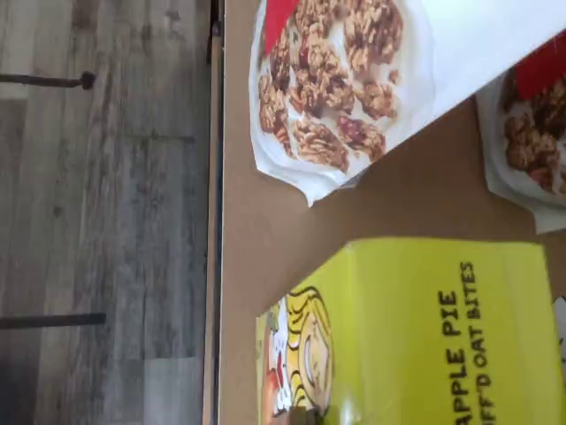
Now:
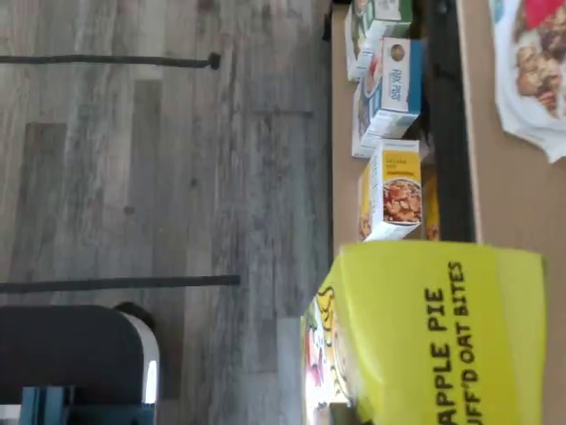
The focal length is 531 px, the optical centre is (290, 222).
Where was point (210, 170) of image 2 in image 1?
[77, 197]
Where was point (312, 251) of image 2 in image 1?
[188, 285]
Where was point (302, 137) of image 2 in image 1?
[182, 163]
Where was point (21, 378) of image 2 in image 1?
out of view
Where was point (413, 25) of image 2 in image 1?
hidden
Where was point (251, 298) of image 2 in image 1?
[117, 338]
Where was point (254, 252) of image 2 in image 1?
[123, 287]
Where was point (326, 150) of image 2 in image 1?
[207, 178]
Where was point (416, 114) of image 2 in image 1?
hidden
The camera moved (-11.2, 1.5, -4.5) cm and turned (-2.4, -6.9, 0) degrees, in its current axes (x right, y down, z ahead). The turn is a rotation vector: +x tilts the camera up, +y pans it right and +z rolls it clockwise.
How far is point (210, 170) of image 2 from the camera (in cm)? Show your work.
Match in image 1: (77, 197)
Lens distortion: small
Corrected for the turn = (77, 197) rotated by (2.4, 6.9, 0) degrees = (148, 176)
Shift in x = 148 - 210 = -62 px
Pixels from centre = 148 - 290 = -142 px
Depth = (focal length × move right - pixels from centre × move ahead) / shift = (531 × (-11.2) - (-142) × (-4.5)) / (-62) = (-5947.2 - 639) / (-62) = -6586.2 / (-62) = 106.2 cm
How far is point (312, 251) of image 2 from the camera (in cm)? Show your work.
Match in image 1: (188, 285)
Lens distortion: small
Corrected for the turn = (188, 285) rotated by (2.4, 6.9, 0) degrees = (253, 262)
Shift in x = 253 - 312 = -59 px
Pixels from centre = 253 - 290 = -37 px
Depth = (focal length × move right - pixels from centre × move ahead) / shift = (531 × (-11.2) - (-37) × (-4.5)) / (-59) = (-5947.2 - 166.5) / (-59) = -6113.7 / (-59) = 103.6 cm
